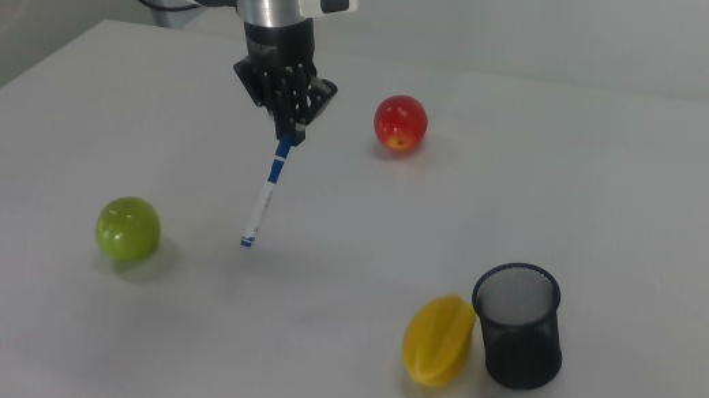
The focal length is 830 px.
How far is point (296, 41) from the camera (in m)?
0.900
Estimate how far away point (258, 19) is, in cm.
87.0
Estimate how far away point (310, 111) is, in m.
0.951
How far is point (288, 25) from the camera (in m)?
0.897
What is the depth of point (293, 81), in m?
0.939
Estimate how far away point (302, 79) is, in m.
0.932
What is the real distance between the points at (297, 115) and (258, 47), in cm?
10.9
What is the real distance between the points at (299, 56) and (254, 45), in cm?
5.0
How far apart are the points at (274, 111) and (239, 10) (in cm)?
15.0
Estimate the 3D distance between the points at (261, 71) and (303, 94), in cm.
5.7
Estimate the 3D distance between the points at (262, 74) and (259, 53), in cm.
4.9
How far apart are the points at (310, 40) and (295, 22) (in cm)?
2.9
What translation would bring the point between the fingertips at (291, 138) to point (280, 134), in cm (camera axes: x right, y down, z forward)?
-1.2, -0.5, -0.9
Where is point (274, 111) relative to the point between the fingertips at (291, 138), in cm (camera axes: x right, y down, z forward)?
-1.4, -3.4, -3.1
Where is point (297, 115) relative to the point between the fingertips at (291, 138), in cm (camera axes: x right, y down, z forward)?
1.5, -2.9, -4.2
